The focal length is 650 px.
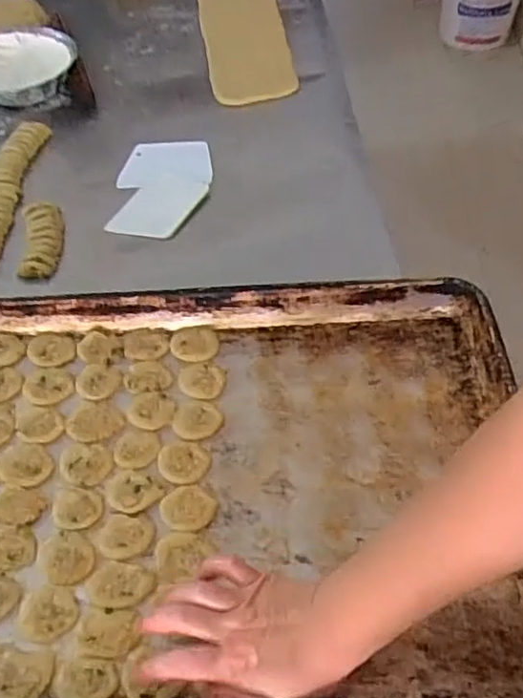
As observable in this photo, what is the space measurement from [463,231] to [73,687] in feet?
4.947

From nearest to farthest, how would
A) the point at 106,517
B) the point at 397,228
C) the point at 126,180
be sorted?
the point at 106,517 < the point at 126,180 < the point at 397,228

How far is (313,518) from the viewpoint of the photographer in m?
0.549

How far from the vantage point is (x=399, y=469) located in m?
0.576

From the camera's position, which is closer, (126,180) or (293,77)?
(126,180)

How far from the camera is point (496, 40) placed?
226.2 centimetres

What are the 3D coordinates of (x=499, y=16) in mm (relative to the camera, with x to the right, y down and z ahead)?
(788, -1099, 2223)

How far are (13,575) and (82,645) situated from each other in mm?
89

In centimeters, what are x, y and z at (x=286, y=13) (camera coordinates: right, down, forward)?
(3.9, -52.0, 103.2)

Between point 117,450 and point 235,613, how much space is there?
20.3 cm

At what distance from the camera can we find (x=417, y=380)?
2.061 ft

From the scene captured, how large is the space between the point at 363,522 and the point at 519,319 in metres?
1.306

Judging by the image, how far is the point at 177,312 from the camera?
2.173ft

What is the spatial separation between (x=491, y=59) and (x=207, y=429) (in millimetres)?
2129

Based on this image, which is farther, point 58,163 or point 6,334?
point 58,163

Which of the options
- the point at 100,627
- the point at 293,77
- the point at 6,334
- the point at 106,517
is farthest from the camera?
the point at 293,77

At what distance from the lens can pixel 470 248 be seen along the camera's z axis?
170.1 centimetres

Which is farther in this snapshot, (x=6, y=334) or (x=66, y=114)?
(x=66, y=114)

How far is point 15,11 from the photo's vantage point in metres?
0.959

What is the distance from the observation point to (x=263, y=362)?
646 millimetres

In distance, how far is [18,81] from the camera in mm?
902

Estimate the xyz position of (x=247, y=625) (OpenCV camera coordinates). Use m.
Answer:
(-0.010, 0.195, 0.449)

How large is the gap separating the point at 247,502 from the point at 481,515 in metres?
0.231
